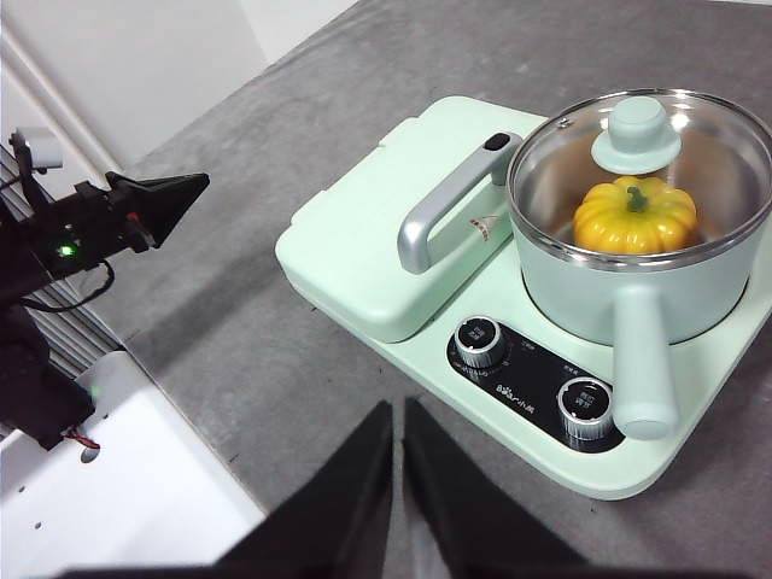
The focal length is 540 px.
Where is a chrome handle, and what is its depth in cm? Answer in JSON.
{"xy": [446, 205], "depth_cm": 40.5}
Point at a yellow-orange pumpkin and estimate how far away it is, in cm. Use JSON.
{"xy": [636, 216], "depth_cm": 36.8}
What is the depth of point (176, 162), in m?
0.802
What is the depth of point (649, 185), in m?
0.379
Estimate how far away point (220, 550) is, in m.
0.414
